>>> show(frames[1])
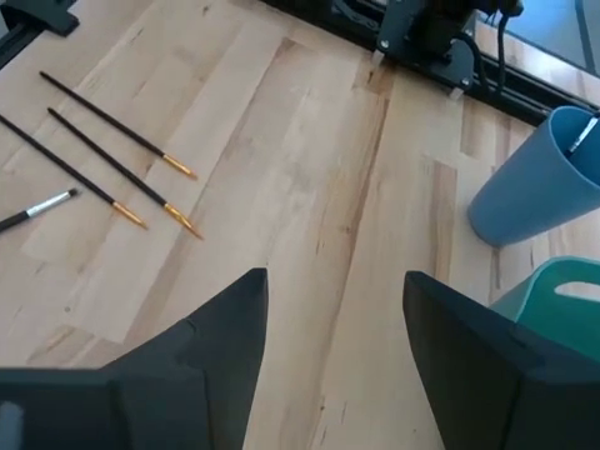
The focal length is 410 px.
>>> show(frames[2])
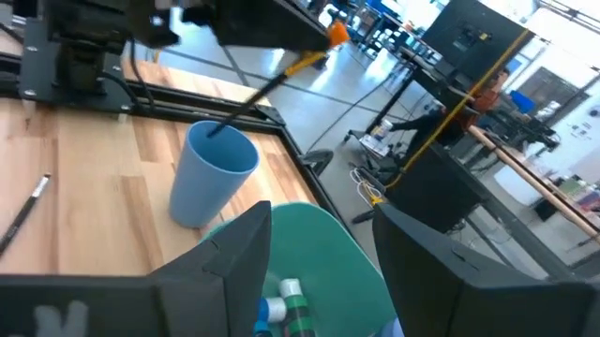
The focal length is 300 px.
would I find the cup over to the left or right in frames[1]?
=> right
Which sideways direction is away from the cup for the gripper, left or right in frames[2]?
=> right
